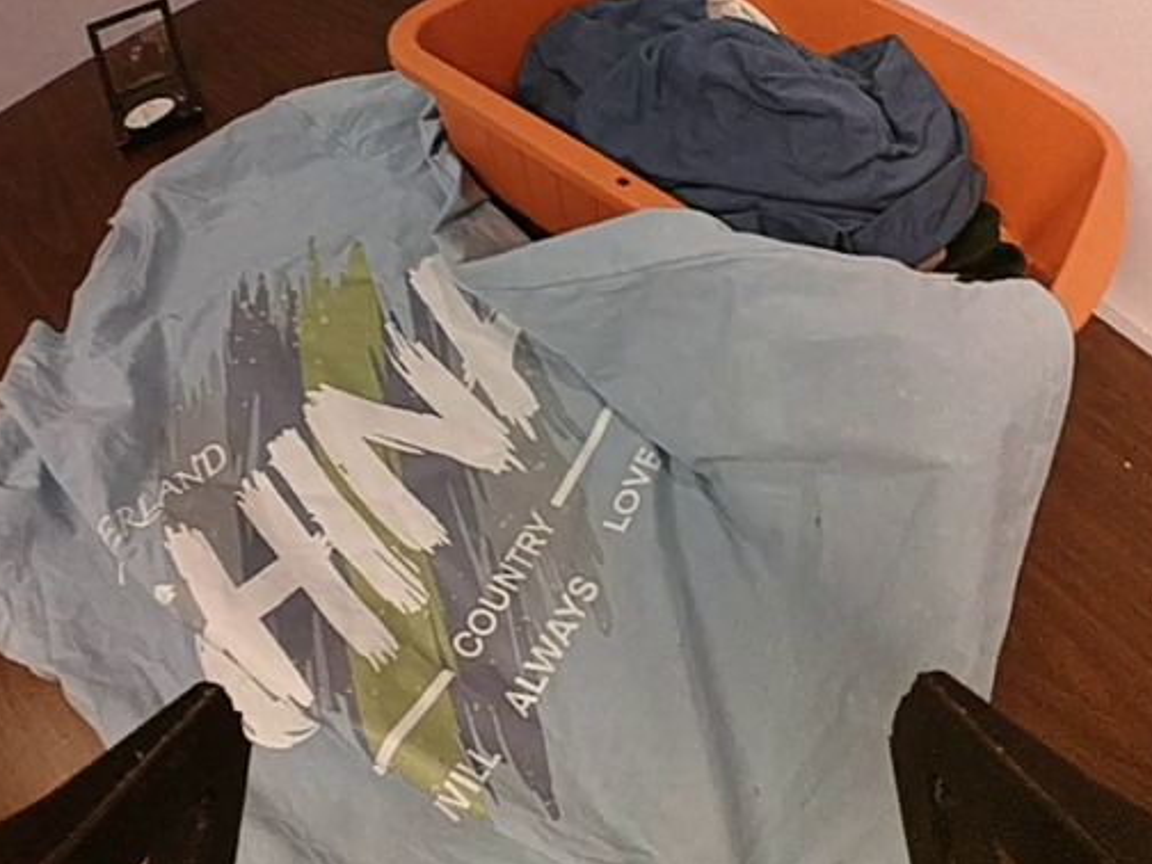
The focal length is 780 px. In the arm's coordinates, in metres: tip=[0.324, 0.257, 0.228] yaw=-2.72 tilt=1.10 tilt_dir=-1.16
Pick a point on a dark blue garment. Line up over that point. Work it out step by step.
Dark blue garment: at (840, 154)
Going straight down, the gripper lands at: (561, 815)
Error right in the image ~ 0.154 m
Error up in the image ~ 0.304 m
Image right, in the arm's axes = (cos(yaw), sin(yaw)) = (cos(-2.72), sin(-2.72)) = (-0.912, -0.409)
Image up, in the arm's axes = (-sin(yaw), cos(yaw)) = (0.409, -0.912)
Move = error right * image right + error up * image up = 0.154 * (-0.912, -0.409) + 0.304 * (0.409, -0.912) = (-0.016, -0.340) m
Target = tip + move = (0.324, 0.257) + (-0.016, -0.340) = (0.308, -0.083) m
Length of the move = sqrt((-0.016)**2 + (-0.340)**2) = 0.340 m
Lined up before moving (within 0.02 m)? 0.340 >= 0.02, so no
